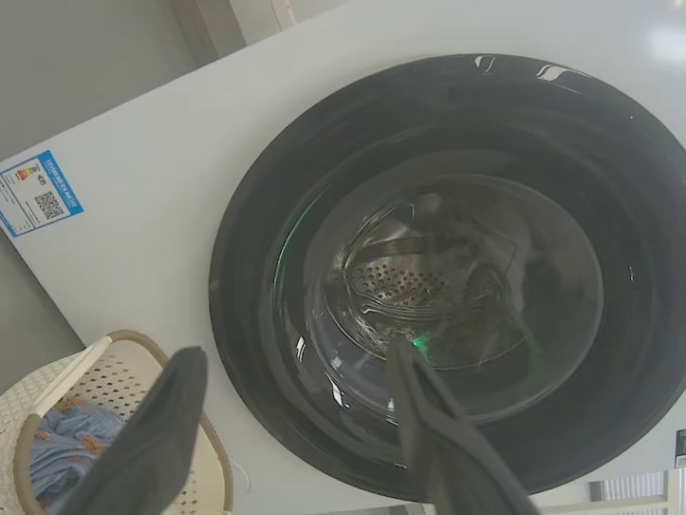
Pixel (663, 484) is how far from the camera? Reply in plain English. Roughly 67.1 inches from the viewpoint.
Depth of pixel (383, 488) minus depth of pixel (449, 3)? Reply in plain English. It's 6.8 inches farther away.
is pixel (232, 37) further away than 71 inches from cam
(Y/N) N
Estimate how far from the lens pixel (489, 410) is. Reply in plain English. 21.1 inches.
